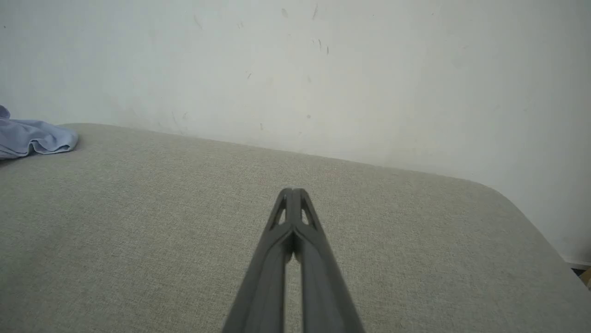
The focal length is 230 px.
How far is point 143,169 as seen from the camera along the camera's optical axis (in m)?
0.375

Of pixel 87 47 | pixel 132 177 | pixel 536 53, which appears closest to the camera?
pixel 132 177

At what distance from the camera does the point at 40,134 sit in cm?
42.7

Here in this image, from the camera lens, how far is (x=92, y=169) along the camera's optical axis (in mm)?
369

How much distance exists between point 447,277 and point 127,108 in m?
0.851

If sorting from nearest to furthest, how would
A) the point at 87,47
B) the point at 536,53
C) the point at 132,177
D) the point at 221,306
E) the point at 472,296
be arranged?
the point at 221,306 < the point at 472,296 < the point at 132,177 < the point at 536,53 < the point at 87,47

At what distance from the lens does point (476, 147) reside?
52.7 centimetres

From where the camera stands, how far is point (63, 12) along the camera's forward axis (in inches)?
21.66

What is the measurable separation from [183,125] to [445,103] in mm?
679

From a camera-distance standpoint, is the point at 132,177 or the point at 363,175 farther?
the point at 363,175

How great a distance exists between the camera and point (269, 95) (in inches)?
22.19

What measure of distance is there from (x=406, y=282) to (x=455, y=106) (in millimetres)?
422

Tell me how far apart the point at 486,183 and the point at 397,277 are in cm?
49.6

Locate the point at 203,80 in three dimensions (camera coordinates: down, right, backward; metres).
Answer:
(-0.216, -0.230, -0.577)

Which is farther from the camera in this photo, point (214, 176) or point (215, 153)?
point (215, 153)

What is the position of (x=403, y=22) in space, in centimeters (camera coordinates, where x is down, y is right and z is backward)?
(-27.4, 21.1, -42.9)

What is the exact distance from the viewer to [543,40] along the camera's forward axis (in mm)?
393

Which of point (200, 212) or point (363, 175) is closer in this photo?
point (200, 212)

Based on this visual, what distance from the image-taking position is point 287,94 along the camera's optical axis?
553mm

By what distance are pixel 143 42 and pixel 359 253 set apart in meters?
0.674

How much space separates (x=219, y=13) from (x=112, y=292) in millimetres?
528

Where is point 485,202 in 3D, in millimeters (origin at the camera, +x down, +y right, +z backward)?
(67, 355, -410)

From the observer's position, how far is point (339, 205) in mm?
343
